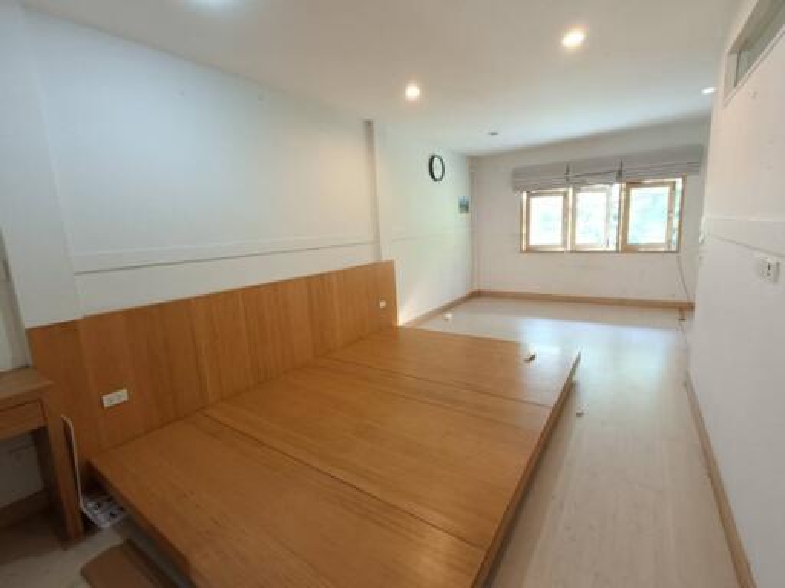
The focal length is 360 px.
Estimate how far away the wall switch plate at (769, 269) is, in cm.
128.9
